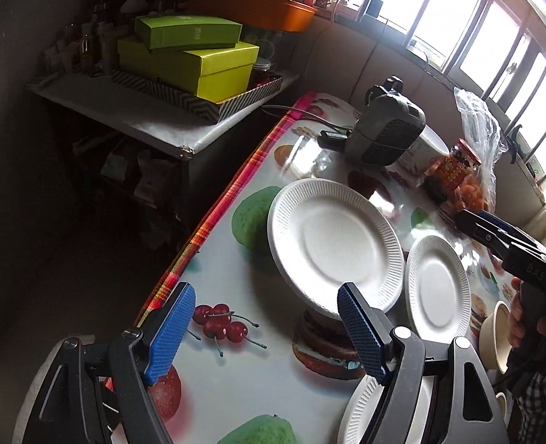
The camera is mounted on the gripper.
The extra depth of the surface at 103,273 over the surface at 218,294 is 0.498 metres.
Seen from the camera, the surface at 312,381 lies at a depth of 0.165 metres.
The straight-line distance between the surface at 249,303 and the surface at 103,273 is 0.803 metres.
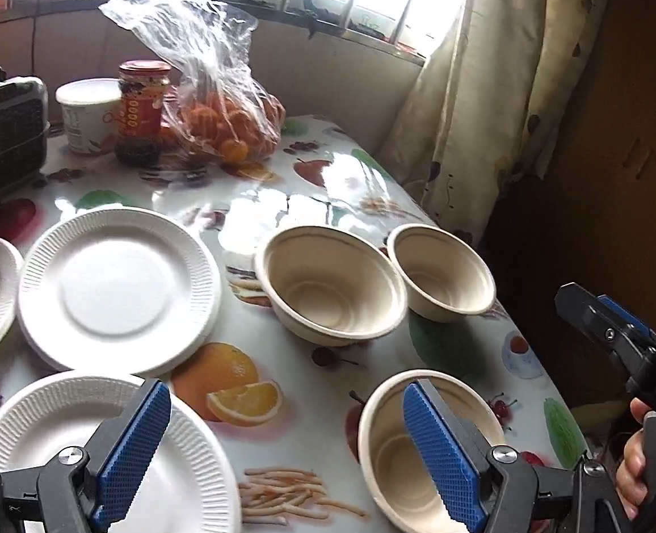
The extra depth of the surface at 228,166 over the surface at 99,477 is 0.403 metres.
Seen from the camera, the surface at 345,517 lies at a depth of 0.189 metres.
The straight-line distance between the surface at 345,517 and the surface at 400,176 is 0.787 metres.
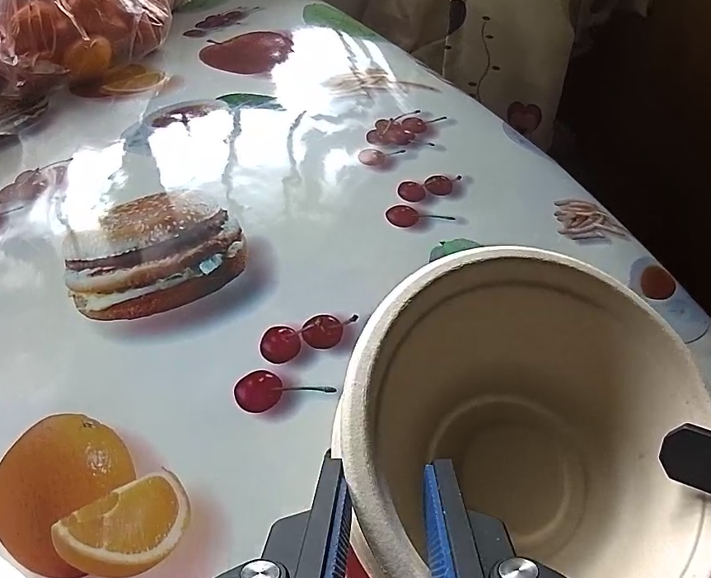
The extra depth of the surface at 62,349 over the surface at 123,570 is 0.051 metres.
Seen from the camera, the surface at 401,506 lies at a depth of 0.140 metres.
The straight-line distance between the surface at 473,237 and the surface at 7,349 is 0.252 metres.
